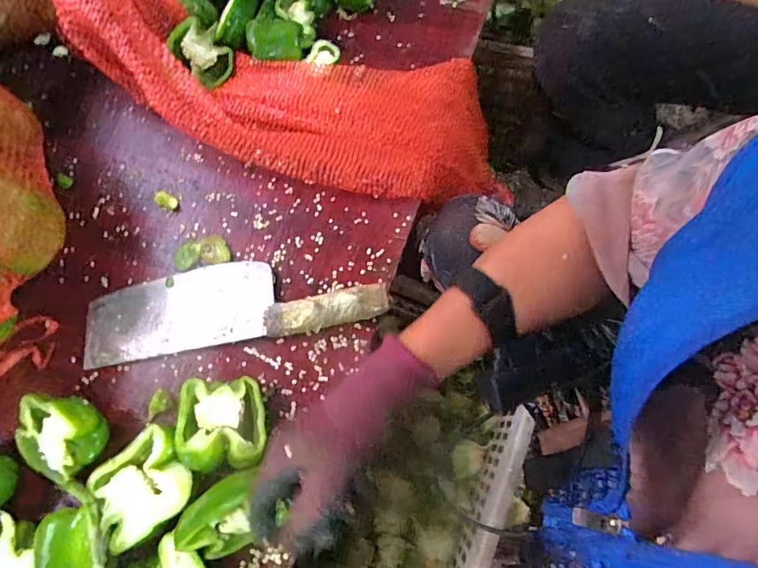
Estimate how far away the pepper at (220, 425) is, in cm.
43.2
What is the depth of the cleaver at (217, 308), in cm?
48.2
